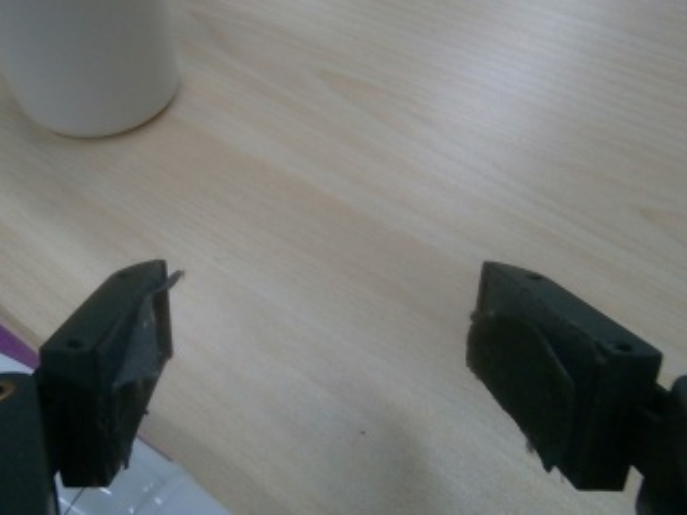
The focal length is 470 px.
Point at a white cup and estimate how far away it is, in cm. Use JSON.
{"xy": [80, 50], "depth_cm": 16.4}
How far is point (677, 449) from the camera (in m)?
0.058
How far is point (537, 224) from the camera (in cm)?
17.5
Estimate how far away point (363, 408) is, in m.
0.137
